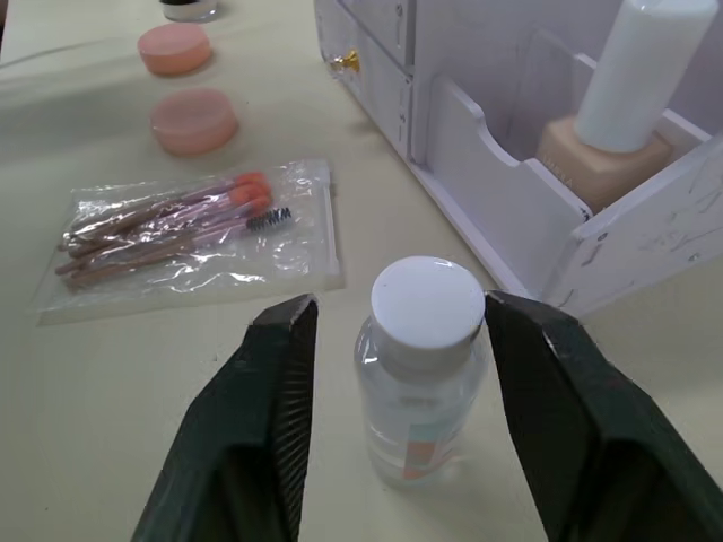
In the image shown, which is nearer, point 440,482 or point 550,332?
point 550,332

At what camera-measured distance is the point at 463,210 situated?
0.227 metres

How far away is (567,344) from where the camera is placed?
68 mm

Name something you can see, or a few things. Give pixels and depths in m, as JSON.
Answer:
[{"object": "cap", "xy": [427, 308], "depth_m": 0.092}]

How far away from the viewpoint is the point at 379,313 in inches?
3.69

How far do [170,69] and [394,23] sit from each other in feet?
0.727

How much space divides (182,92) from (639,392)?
12.86 inches

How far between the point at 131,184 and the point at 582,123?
0.820 feet

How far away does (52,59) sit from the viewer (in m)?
0.383

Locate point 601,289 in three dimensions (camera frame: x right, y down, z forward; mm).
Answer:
(100, 9, 185)

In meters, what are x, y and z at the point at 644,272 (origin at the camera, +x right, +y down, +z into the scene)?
(0.122, 0.002, 0.190)

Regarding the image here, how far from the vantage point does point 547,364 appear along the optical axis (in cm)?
6.8

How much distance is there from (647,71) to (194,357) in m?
0.203

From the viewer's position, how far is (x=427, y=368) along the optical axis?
9.5 centimetres

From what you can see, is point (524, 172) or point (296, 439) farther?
point (524, 172)

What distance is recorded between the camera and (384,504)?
159mm

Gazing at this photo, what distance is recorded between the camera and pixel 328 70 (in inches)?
13.37

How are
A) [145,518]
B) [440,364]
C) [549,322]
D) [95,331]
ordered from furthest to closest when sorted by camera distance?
[95,331] → [440,364] → [549,322] → [145,518]
